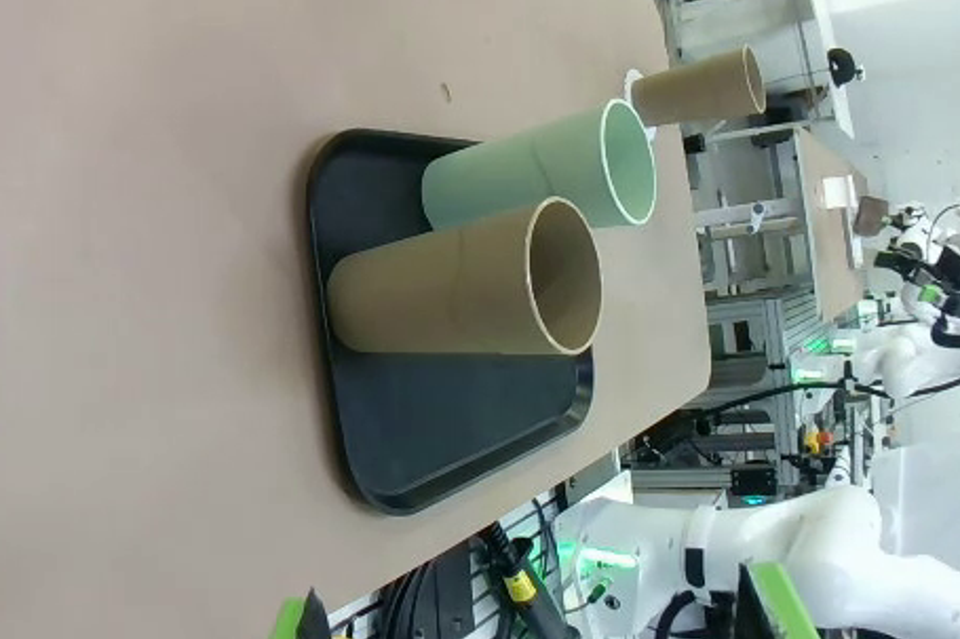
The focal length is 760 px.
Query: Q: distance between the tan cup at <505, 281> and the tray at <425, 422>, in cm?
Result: 19.7 cm
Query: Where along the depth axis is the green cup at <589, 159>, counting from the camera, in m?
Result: 0.477 m
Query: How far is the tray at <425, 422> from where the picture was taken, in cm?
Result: 54.8 cm
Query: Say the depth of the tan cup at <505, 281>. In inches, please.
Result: 15.2 in
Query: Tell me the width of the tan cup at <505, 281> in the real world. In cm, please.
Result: 6.9 cm
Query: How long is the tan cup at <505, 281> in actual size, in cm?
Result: 16.7 cm
